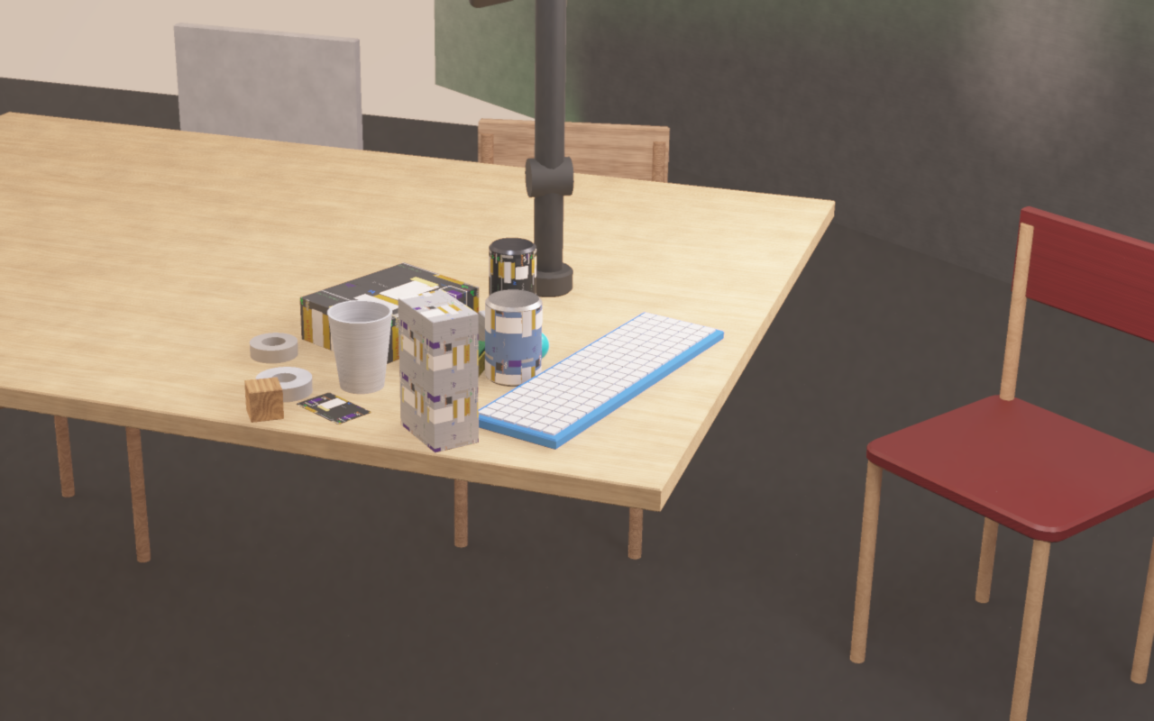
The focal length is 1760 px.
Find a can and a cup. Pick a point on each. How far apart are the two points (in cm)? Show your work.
Can: pixel (513, 337), depth ≈ 226.2 cm
Cup: pixel (361, 343), depth ≈ 222.5 cm
Difference in the image plane ≈ 19.1 cm
Depth difference = 226.2 - 222.5 = 3.7 cm
Distance = √(difference in the image plane² + depth difference²) = √(19.1² + 3.7²) = 19.5 cm
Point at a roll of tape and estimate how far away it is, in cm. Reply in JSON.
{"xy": [291, 382], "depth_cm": 224.4}
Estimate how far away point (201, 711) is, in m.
3.244
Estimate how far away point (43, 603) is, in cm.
358.8
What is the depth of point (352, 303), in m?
2.281
